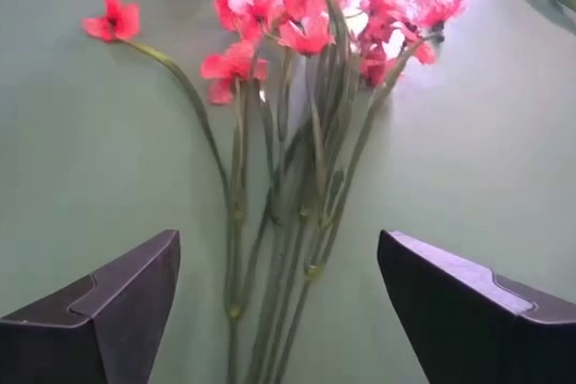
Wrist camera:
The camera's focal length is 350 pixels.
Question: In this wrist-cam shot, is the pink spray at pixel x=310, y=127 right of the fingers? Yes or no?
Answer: yes

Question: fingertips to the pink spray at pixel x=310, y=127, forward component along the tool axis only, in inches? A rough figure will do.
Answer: 3 inches or so.

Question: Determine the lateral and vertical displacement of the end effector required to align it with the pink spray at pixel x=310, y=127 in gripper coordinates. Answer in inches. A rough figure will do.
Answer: It's 1 inch to the right and 1 inch up.

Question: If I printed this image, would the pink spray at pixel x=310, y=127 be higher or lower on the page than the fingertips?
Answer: The pink spray at pixel x=310, y=127 is higher in the image.

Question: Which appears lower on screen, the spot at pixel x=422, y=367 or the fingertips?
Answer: The spot at pixel x=422, y=367 is lower in the photo.

